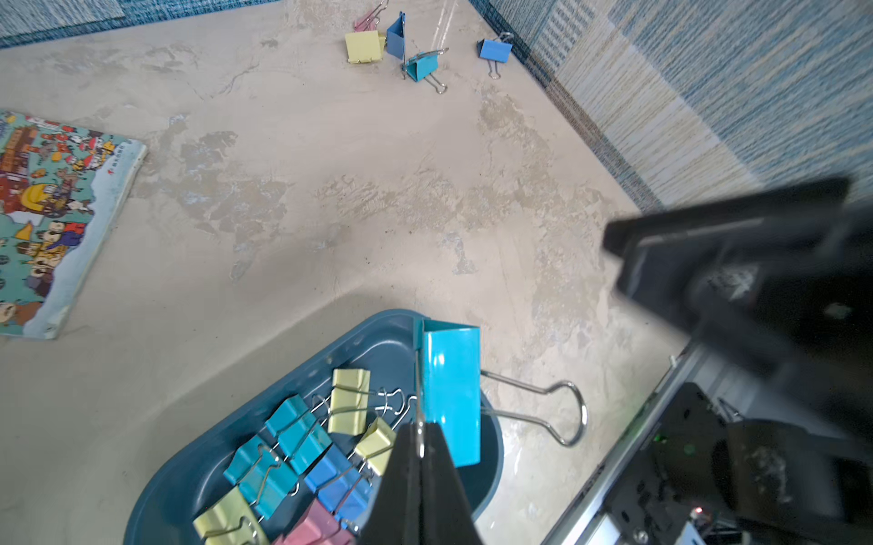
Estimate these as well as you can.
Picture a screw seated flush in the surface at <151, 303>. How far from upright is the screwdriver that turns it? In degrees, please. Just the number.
0
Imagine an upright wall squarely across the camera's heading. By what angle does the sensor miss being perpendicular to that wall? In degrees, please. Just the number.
26
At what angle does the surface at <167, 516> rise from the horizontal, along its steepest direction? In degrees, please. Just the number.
80
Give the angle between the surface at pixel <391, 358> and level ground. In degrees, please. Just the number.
1
